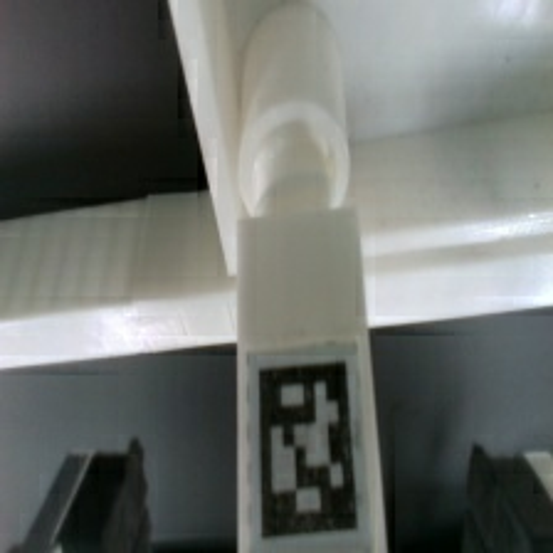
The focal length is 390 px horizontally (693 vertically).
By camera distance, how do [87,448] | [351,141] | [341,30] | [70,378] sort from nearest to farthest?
[341,30] < [351,141] < [70,378] < [87,448]

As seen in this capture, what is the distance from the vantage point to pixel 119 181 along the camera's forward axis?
157mm

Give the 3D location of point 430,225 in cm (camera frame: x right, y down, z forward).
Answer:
(5.0, -0.9, 13.1)

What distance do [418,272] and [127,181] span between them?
0.11m

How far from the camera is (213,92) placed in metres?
0.10

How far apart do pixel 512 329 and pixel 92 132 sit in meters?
0.21

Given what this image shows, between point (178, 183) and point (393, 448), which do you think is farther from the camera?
point (393, 448)

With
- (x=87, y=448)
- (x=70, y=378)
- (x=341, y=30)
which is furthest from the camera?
(x=87, y=448)

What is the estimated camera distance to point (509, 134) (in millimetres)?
140

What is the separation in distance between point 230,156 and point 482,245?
87 mm

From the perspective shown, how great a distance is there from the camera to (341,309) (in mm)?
94

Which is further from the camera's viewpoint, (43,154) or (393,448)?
(393,448)

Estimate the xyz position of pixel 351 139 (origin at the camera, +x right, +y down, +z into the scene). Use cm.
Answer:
(2.7, -2.8, 14.6)

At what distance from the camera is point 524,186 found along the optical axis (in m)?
0.13

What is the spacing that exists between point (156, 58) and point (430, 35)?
0.09 meters

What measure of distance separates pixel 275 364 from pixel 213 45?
0.05 m

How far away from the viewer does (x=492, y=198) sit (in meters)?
0.13

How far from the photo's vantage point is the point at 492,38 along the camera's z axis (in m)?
0.13

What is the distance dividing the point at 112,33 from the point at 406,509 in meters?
0.33

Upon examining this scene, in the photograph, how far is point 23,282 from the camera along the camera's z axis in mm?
157

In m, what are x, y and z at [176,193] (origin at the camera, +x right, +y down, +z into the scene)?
(-0.043, -0.018, 0.161)

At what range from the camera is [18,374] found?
0.23m
